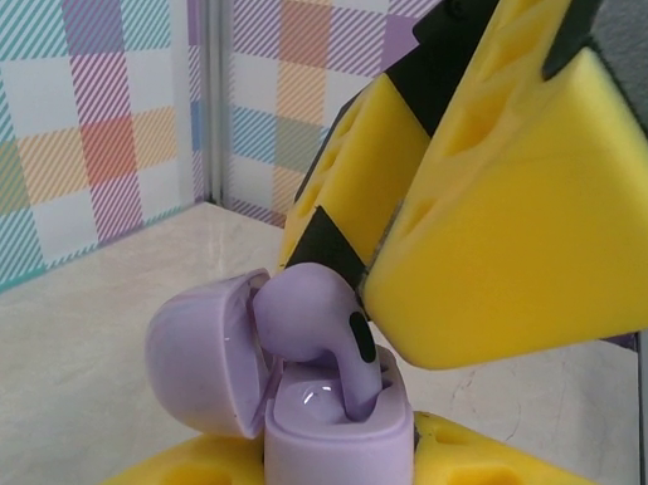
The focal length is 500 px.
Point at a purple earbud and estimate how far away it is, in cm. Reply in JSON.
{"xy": [313, 326], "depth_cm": 7.1}
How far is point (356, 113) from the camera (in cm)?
12.4
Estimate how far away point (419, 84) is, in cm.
12.2
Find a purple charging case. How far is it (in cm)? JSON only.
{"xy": [335, 451], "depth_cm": 6.0}
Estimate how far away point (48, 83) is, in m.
0.606
